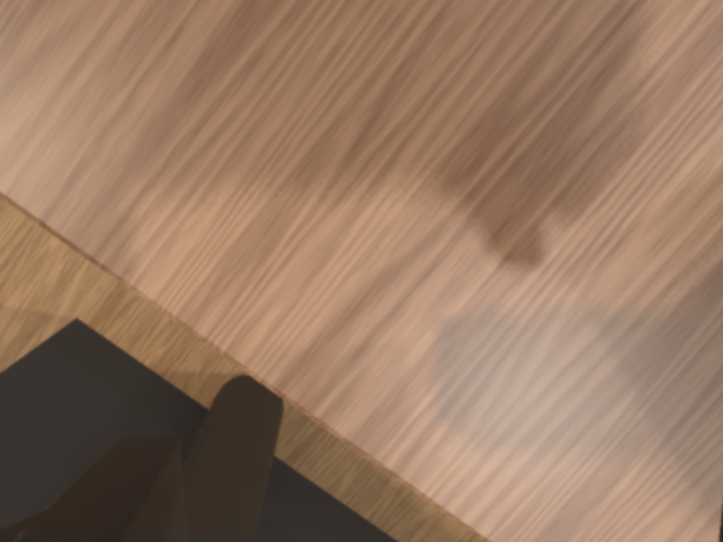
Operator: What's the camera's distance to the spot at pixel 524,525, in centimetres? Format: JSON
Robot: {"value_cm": 16.6}
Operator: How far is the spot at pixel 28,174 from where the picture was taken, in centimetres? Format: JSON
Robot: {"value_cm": 14.6}
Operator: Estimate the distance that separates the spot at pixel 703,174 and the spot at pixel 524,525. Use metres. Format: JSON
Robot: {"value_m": 0.091}
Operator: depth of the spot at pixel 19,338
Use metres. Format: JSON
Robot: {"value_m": 0.867}
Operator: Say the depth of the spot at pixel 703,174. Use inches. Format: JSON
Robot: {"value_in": 5.8}
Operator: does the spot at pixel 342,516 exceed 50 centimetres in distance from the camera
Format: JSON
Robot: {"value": true}
